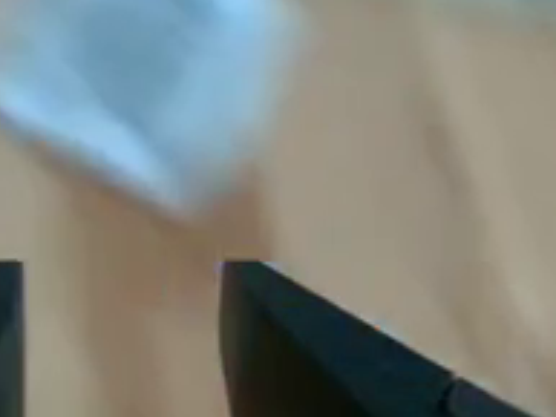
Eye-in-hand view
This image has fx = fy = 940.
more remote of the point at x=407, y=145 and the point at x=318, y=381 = The point at x=407, y=145
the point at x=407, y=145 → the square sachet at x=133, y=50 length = 6.1cm
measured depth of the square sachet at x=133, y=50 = 19.7cm
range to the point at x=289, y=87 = 20.5cm
